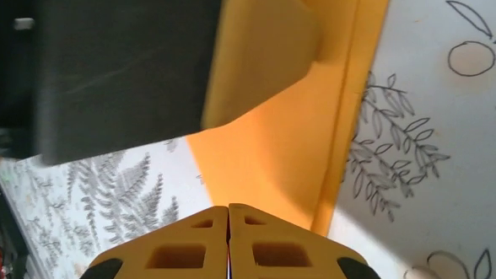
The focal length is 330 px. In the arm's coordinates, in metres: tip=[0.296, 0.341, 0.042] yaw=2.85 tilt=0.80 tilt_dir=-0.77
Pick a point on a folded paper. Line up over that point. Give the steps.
Folded paper: pixel (294, 143)
Spot straight below the gripper: (280, 194)
Offset right in the image ≈ 0.006 m
Offset up in the image ≈ 0.018 m
Image right, in the arm's axes = (cos(yaw), sin(yaw)) = (cos(2.85), sin(2.85)) = (-0.958, 0.287)
Image up, in the arm's axes = (-sin(yaw), cos(yaw)) = (-0.287, -0.958)
Move = offset right × image right + offset up × image up = 0.006 × (-0.958, 0.287) + 0.018 × (-0.287, -0.958) = (-0.011, -0.016) m
Goal = tip + move = (0.296, 0.341) + (-0.011, -0.016) = (0.285, 0.325) m
Distance to move = √((-0.011)² + (-0.016)²) = 0.019 m
Lined up already (within 0.02 m)? 0.019 < 0.02, so yes
